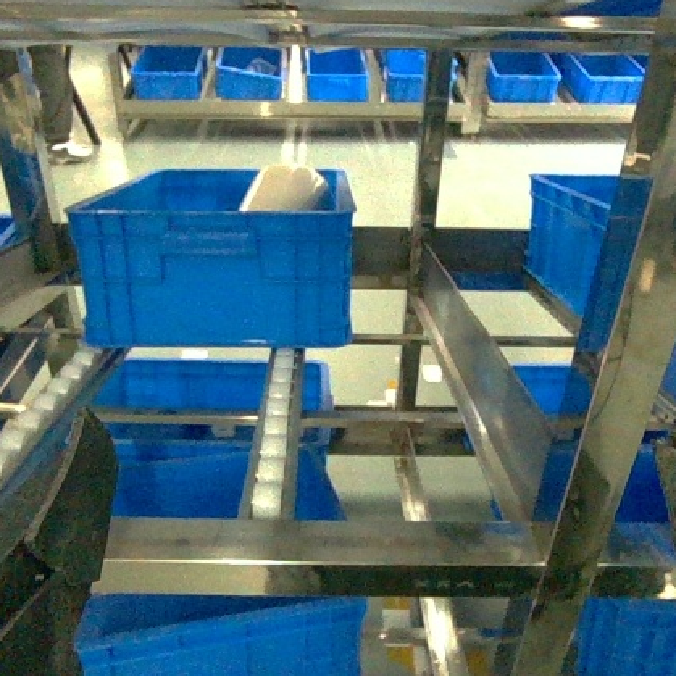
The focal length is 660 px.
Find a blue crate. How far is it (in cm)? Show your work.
Position in the image: (181, 268)
Endpoints: (79, 258), (350, 258)
Apparent size = 350 - 79 = 271 px
Actual size ≈ 30.3 cm
Depth = focal length · actual size / apparent size = 660 · 30.3 / 271 = 73.8 cm
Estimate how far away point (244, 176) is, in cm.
107.5
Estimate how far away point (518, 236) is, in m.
1.121
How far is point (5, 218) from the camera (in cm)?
118.0
